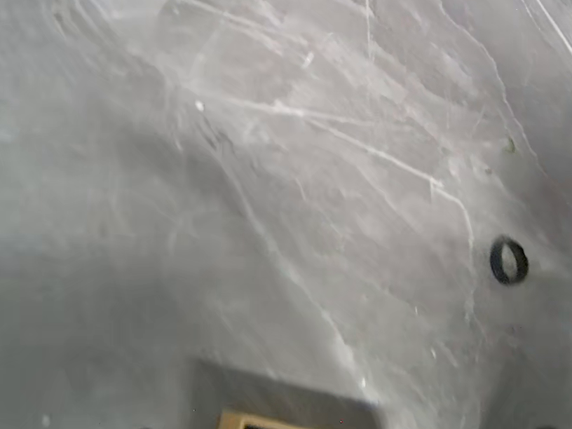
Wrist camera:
What's the range from the camera to pixel (110, 292) in mm?
172mm
Measure how far pixel (298, 262) and pixel (511, 134) are from each other. I need it in mm.
165mm
Answer this for the image: pixel (139, 71) closer to the camera than pixel (511, 134)?
Yes
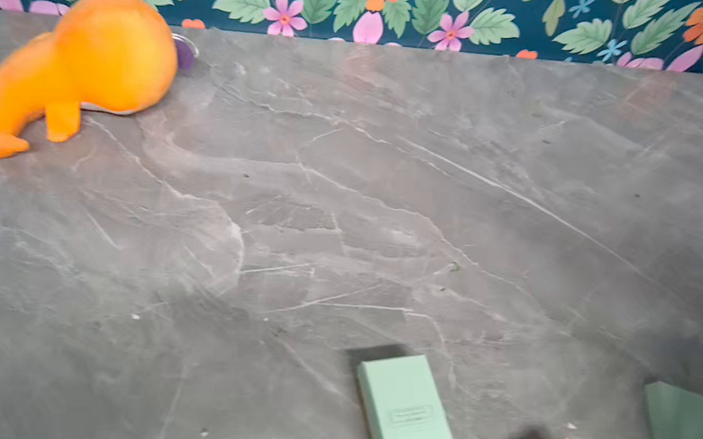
What's the range from the camera to pixel (201, 188) in mm?
370mm
Measure how far pixel (104, 234) and pixel (79, 35) are from each other. I need it in mm.
177mm
Answer this for the image: pixel (297, 83) closer to the camera than pixel (79, 35)?
No
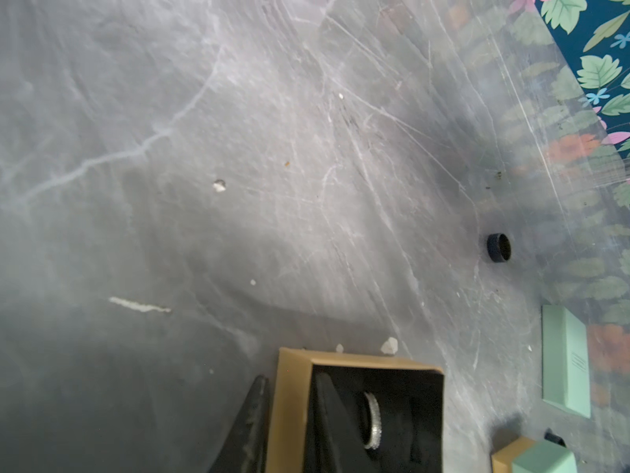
What's the range from the camera to pixel (278, 25) in mm?
138mm
Measure how far pixel (33, 432) and pixel (278, 25) are from each other. I need it in mm.
179mm
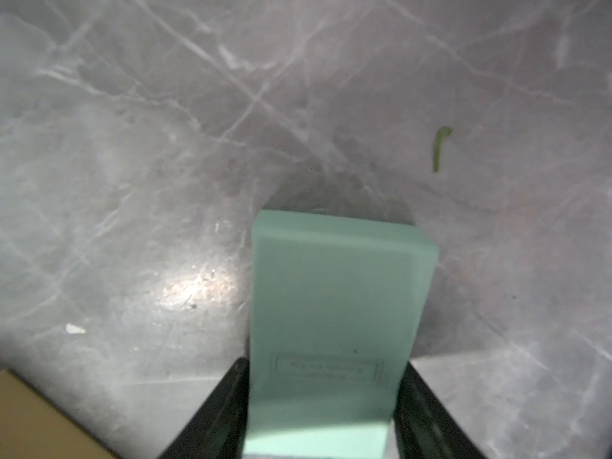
What's the range from the camera to pixel (567, 223) in mm?
84mm
Measure how far pixel (165, 180) and pixel (259, 399) are from each other. I need it in mm.
69mm
